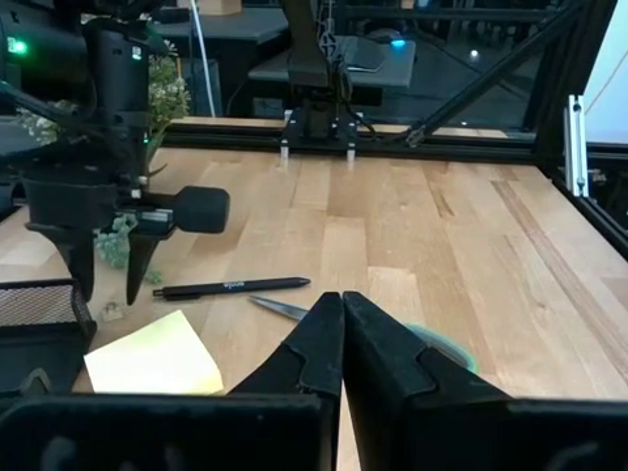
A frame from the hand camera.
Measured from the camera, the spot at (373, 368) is 7 centimeters away.
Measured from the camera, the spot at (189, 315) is 36 centimeters away.
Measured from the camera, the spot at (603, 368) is 33 centimeters away.
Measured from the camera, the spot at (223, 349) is 33 centimeters away.
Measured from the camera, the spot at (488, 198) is 58 centimeters away.
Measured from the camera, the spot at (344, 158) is 69 centimeters away.
